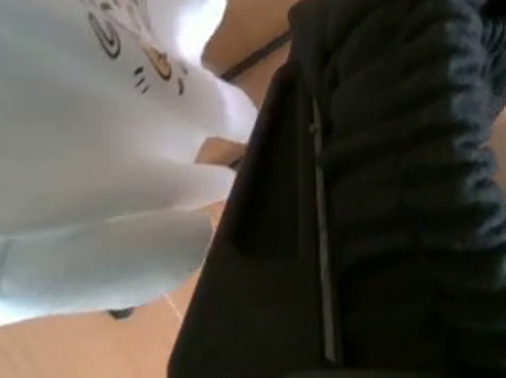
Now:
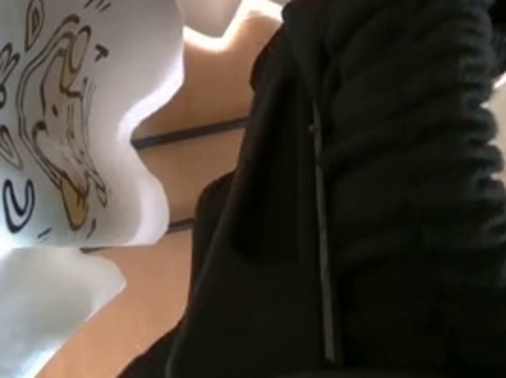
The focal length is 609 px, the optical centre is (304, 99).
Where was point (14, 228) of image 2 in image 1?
[110, 54]
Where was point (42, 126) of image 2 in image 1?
[109, 7]
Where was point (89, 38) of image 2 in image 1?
out of view
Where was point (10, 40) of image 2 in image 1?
out of view
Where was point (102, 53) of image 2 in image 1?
out of view
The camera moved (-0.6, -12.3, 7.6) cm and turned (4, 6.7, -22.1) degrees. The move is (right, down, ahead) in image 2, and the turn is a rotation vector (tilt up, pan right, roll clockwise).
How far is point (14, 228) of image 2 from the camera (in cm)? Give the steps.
In image 1: (110, 54)
Lens distortion: small
Corrected for the turn = (110, 54) rotated by (-4, -6.7, 22.1) degrees = (56, 9)
Disparity in y = 9 − 228 = -219 px
Pixels from centre = 9 − 99 = -90 px
Depth = (focal length × move down − pixels from centre × move ahead) / disparity = (609 × (-12.3) − (-90) × 7.6) / (-219) = (-7490.7 − (-684)) / (-219) = -6806.7 / (-219) = 31.1 cm
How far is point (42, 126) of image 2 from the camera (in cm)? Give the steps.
In image 1: (109, 7)
Lens distortion: small
Corrected for the turn = (109, 7) rotated by (-4, -6.7, 22.1) degrees = (75, -36)
Disparity in y = -36 − 126 = -162 px
Pixels from centre = -36 − 99 = -135 px
Depth = (focal length × move down − pixels from centre × move ahead) / disparity = (609 × (-12.3) − (-135) × 7.6) / (-162) = (-7490.7 − (-1026)) / (-162) = -6464.7 / (-162) = 39.9 cm
